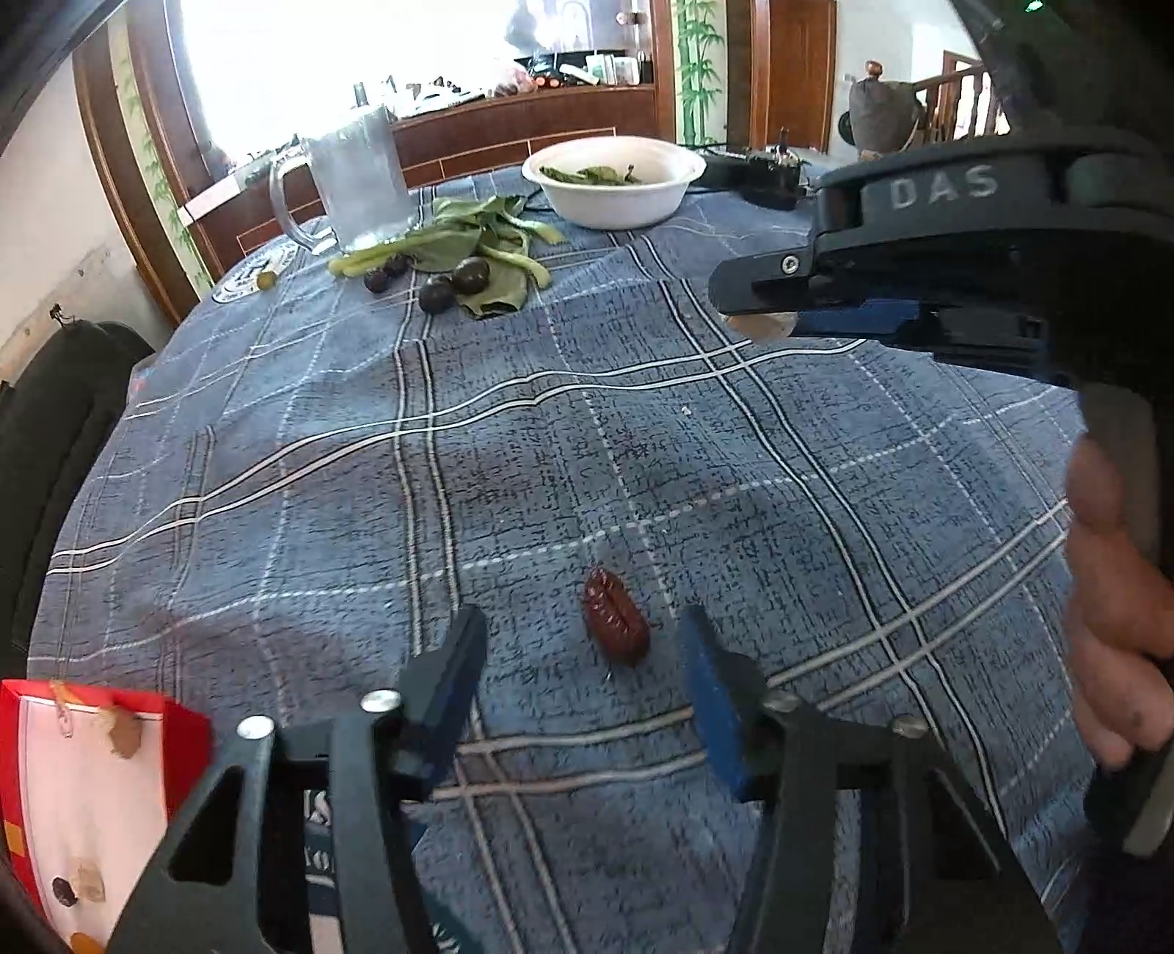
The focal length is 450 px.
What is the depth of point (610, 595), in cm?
13.6
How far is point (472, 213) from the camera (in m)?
0.315
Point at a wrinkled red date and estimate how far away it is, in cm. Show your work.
Position in the image: (615, 617)
Edges: (586, 578), (640, 662)
Size in the image = sqrt((640 - 586)^2 + (662 - 578)^2) = 100 px
True size ≈ 3.1 cm
Depth = focal length * true size / size in the image = 450 * 3.1 / 100 = 13.9 cm
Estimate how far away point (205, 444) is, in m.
0.213
